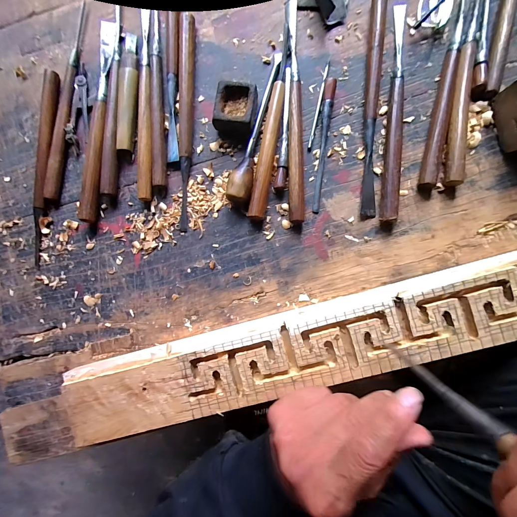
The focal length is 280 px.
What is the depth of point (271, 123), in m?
0.312
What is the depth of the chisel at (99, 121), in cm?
33.6
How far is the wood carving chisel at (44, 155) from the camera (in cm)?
34.5
